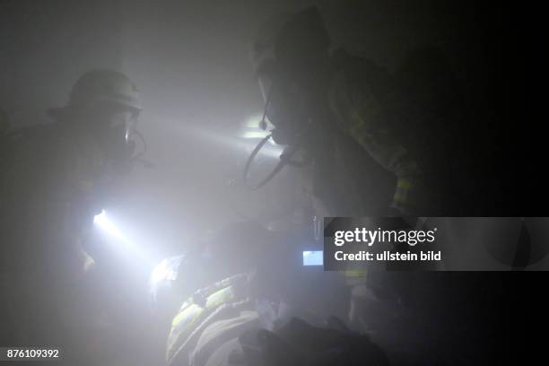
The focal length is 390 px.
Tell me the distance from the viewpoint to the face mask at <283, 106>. The face mask at <283, 106> lies at roughly 1.22 m from the camera.
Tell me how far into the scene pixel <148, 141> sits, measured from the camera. The camera sees pixel <148, 141> at a depth of 1.26 m.
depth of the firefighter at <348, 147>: From the viewpoint of this photo, the firefighter at <348, 147> is 1.12 m away.
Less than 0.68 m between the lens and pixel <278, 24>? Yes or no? no
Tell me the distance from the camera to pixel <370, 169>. From the look of it, pixel <370, 169> is 1.09 m from the camera.
